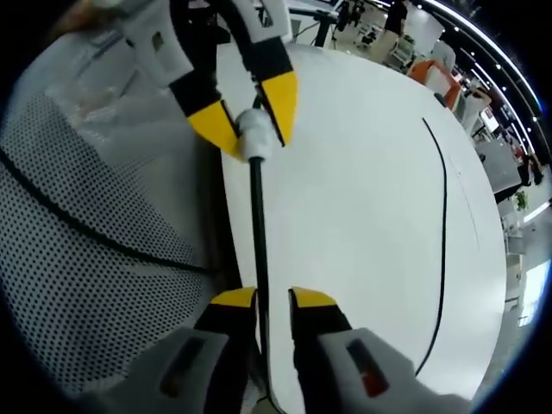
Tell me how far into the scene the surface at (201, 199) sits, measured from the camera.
0.195 m
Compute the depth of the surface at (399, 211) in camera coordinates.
0.224 m
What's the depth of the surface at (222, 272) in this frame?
0.183 m
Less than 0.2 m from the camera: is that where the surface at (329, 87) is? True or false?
false
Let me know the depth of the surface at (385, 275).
0.189 m
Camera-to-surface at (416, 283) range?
0.189 m
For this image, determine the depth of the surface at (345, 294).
0.176 m
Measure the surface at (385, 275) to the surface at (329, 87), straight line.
0.354 m
